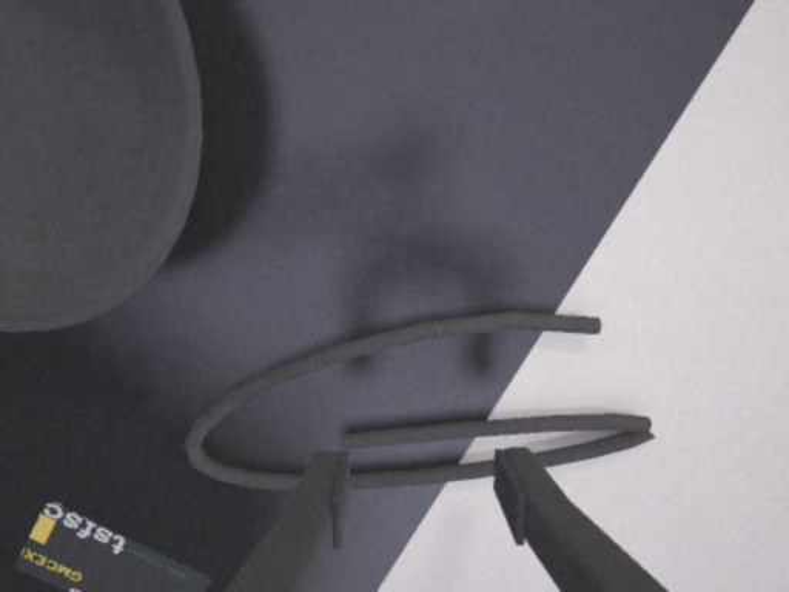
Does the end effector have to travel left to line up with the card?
yes
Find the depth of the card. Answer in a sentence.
It's about 20.2 cm away.
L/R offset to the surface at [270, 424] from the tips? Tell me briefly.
Approximately 6.0 cm left.
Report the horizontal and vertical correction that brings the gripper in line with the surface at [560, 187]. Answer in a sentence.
The offset is 4.6 cm right and 9.1 cm up.
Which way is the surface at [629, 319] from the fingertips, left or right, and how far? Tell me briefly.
Estimate: 7.8 cm right.
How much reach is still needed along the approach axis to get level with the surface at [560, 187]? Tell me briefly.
Around 1.5 cm to go.
